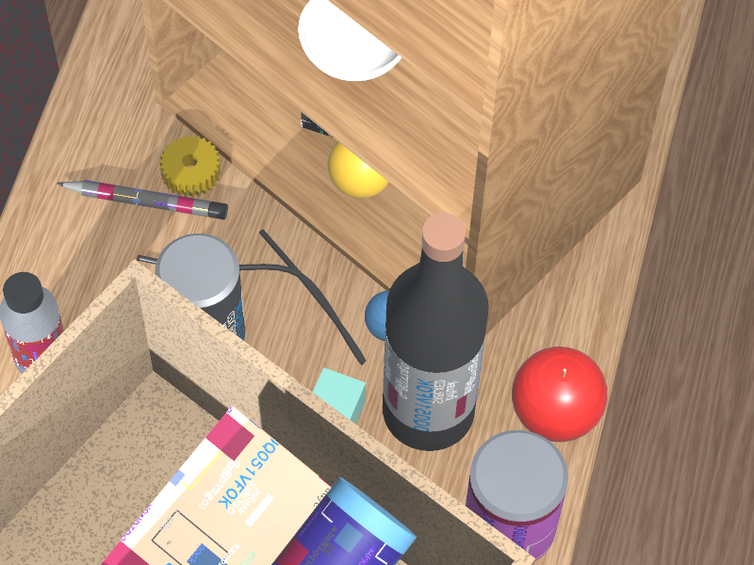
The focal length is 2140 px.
Operator: What's the z-distance of the gear @ (189, 156) from the camera in m? Round it. Format: JSON
Robot: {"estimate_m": 1.8}
Operator: What's the range from the camera to the can @ (519, 488) in m? Round it. Format: JSON
Robot: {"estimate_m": 1.6}
Operator: How far away from the viewer does point (99, 520) sit in m? Round it. Format: JSON
Robot: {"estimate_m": 1.7}
Operator: what is distance of the bottle @ (28, 318) to the camera
Use m. Round it. Format: JSON
Robot: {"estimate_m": 1.7}
Operator: Does the gap between the lens and the bowl @ (342, 44) exceed 4 meters? Format: JSON
Robot: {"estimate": false}
